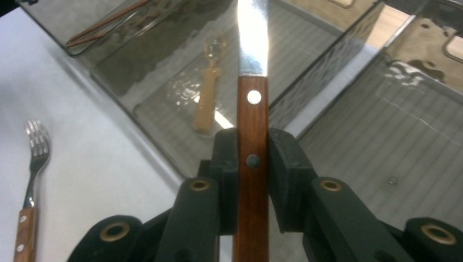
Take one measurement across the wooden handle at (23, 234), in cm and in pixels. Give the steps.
Real span: about 1.7 cm
Edges: (17, 234), (35, 235)
Span in pixels = sqrt((35 - 17)^2 + (235 - 234)^2) = 18 px
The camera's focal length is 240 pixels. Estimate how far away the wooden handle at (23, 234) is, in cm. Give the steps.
Distance = focal length * real span / span in pixels = 240 * 1.7 / 18 = 22.7 cm
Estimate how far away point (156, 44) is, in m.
0.264
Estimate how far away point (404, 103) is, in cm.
24.7
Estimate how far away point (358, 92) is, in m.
0.258
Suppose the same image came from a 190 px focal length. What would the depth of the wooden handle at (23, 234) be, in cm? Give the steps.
Distance = focal length * real span / span in pixels = 190 * 1.7 / 18 = 17.9 cm
